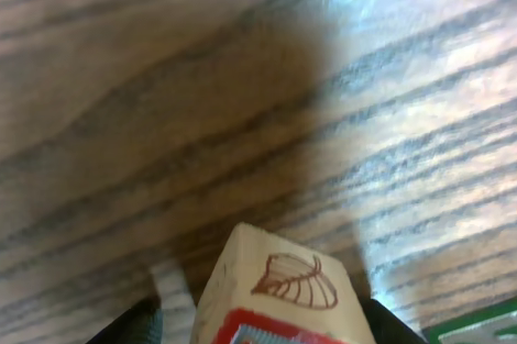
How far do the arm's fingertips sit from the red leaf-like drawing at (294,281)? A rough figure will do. 26 mm.
